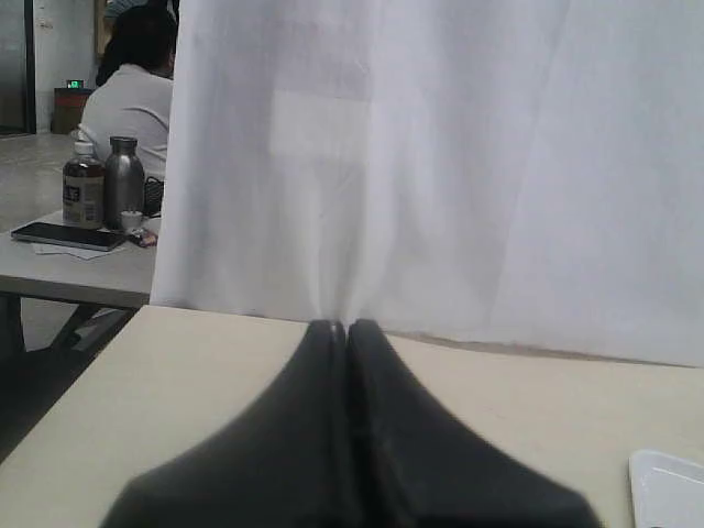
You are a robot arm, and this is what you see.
In terms of distance to the camera, which is greater: the tray or pixel (x=143, y=239)?
Answer:
pixel (x=143, y=239)
Measure how far pixel (x=663, y=264) and the table seen at (x=220, y=374) are from each other. In centimetres, please.
Answer:
55.1 cm
Estimate depth: pixel (x=329, y=109). In centimetres, please.
Answer:
64.4 cm
delta depth pixel (x=45, y=171) vs pixel (x=351, y=69) in centimetres?
Answer:
307.0 cm
